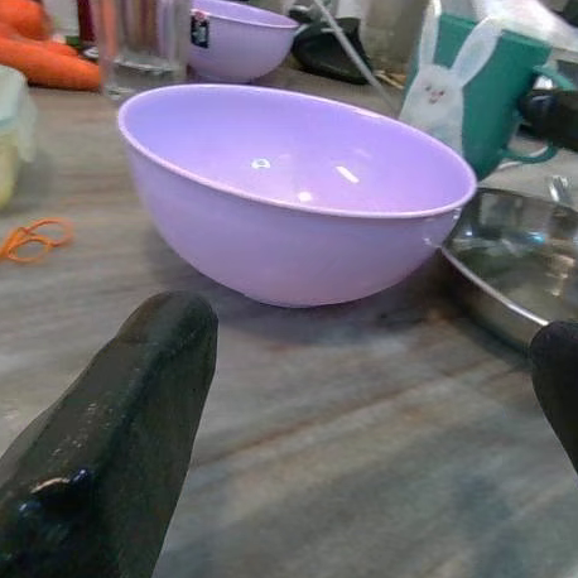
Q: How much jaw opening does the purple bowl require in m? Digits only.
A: 0.115
